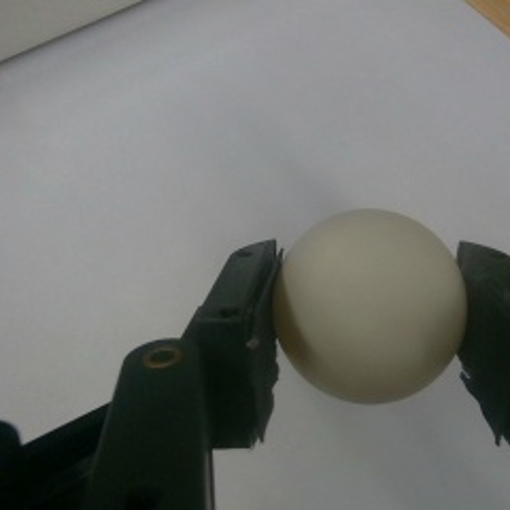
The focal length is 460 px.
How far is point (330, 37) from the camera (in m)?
0.34
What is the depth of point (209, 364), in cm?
7.6
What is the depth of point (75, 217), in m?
0.26
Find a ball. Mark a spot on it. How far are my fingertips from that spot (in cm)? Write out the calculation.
Where the fingertips would meet: at (356, 281), depth ≈ 11.2 cm
Ball: at (368, 285), depth ≈ 8.6 cm
Forward = object depth − fingertip depth = 8.6 − 11.2 = -2.6 cm
Right of the fingertips ≈ 0.0 cm
Down from the fingertips ≈ -0.1 cm
Straight-line distance = √(forward² + right² + down²) = √((-2.6)² + 0.0² + (-0.1)²) = 2.6 cm
